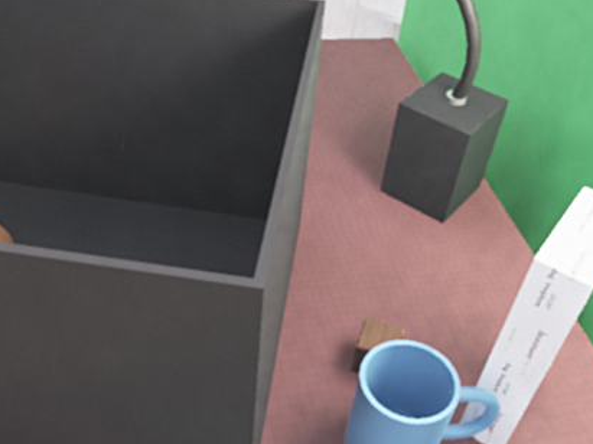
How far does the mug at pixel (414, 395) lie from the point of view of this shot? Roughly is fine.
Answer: 49 cm
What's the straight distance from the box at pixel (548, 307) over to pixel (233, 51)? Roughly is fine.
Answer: 31 cm
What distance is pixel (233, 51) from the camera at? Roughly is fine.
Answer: 55 cm
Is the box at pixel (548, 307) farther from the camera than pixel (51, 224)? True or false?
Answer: False
